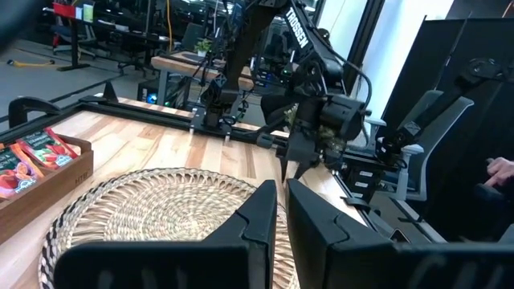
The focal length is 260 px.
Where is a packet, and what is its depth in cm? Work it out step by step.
Position in the image: (43, 145)
Opposite edges: (31, 134), (63, 165)
Apparent size = √((63 - 31)² + (165 - 134)²) = 45 px
Actual size ≈ 6.7 cm
Distance = focal length × actual size / apparent size = 260 × 6.7 / 45 = 38.7 cm
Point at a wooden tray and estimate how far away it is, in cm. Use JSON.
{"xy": [22, 208], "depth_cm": 33.5}
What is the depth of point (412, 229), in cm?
228.9
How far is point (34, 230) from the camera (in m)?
0.342
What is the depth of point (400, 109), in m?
2.788
